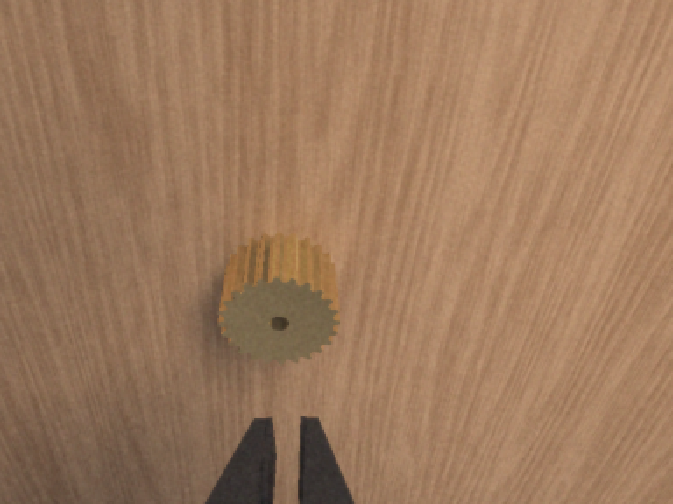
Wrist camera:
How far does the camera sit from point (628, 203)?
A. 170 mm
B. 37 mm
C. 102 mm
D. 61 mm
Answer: A.
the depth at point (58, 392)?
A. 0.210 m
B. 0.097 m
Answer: A.
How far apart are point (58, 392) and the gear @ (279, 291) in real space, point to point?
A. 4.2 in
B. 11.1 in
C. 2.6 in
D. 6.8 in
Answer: A.
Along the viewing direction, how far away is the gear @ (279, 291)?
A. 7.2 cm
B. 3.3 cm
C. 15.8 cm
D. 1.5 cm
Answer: C.
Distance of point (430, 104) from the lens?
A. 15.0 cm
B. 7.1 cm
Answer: A.
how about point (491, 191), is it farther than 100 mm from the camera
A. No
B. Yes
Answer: B.
